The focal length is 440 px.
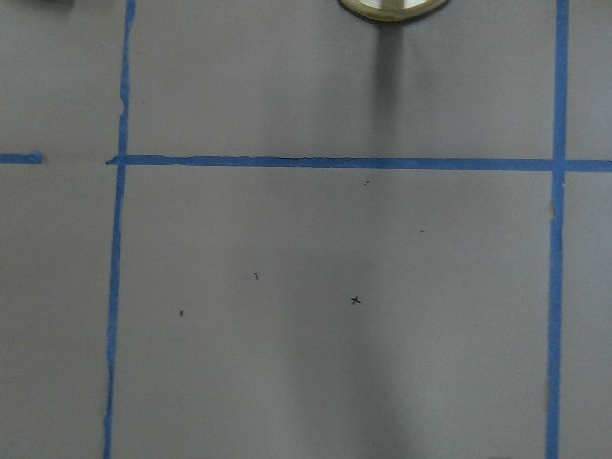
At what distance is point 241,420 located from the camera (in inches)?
16.11

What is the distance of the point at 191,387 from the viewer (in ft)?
1.373

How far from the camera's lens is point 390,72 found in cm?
39.8

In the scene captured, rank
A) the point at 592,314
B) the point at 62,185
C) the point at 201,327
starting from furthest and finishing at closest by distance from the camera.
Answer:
1. the point at 62,185
2. the point at 201,327
3. the point at 592,314

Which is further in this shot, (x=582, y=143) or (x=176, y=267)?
(x=176, y=267)

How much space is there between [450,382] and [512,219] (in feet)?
0.490

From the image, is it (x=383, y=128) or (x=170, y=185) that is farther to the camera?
(x=170, y=185)

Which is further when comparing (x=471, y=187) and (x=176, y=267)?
(x=176, y=267)

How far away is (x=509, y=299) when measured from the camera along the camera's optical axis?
374 mm

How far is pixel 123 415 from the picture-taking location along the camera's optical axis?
0.429 metres

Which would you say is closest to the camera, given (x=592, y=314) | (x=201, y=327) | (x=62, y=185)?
(x=592, y=314)

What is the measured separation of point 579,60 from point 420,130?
0.142 meters

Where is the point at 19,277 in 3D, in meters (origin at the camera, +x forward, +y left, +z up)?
(0.455, 0.296, -0.051)

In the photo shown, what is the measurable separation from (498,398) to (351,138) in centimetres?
25.8

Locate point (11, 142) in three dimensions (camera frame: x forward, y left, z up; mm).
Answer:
(462, 309, 89)

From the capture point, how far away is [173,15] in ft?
1.428

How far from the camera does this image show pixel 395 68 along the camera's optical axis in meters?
0.397

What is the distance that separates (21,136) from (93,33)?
0.427 ft

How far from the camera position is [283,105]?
0.413 m

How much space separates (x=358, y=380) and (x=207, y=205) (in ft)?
0.697

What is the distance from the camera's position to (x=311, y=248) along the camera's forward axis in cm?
40.4

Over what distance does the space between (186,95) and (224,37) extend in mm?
66

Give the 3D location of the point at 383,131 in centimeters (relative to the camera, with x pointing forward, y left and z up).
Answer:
(39.7, -6.9, 8.7)
